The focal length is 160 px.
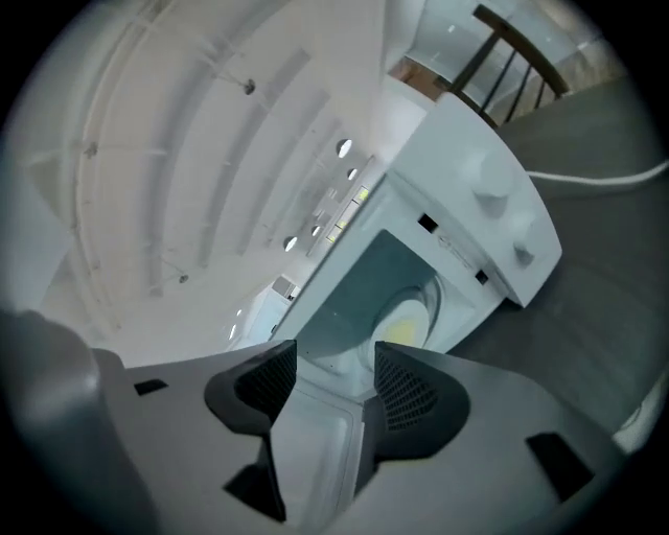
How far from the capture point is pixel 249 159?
9.414 feet

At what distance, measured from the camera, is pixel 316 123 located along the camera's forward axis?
3.53 meters

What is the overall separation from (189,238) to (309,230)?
4.59m

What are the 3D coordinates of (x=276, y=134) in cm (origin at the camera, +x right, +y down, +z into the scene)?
(-134.6, -312.3, 296.6)

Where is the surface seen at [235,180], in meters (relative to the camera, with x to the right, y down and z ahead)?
(-2.181, -1.919, 2.935)

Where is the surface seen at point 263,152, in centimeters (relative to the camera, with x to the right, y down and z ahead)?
(-164.9, -271.2, 308.6)

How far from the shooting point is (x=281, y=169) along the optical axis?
13.323 feet

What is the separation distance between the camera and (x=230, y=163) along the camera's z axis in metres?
2.61

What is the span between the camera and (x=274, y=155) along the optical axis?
11.302 feet

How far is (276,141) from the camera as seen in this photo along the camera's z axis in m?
3.14

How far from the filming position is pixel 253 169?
10.557 ft

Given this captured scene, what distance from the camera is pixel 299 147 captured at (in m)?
3.81

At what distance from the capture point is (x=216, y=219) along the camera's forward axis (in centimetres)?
320.6
